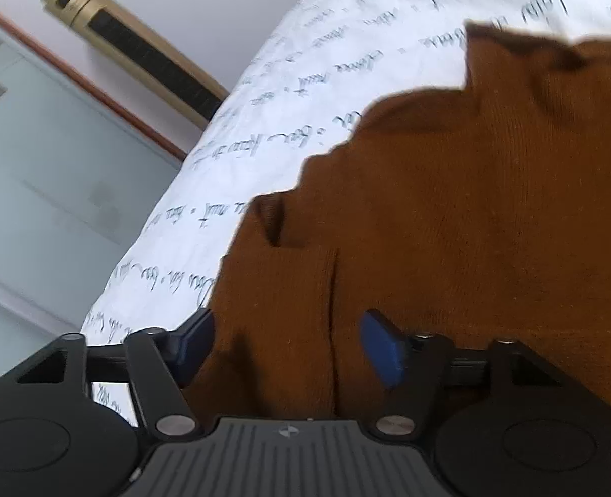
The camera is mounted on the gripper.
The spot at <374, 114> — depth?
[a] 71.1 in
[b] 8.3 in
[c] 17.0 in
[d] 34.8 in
b
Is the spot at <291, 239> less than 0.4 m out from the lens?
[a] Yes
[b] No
a
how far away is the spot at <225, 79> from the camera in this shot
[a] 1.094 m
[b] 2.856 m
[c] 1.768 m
a
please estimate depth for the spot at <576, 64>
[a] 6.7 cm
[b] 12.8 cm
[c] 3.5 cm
b
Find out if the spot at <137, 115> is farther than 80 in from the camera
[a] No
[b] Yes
a
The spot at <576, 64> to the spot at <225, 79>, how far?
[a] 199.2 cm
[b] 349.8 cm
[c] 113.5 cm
c
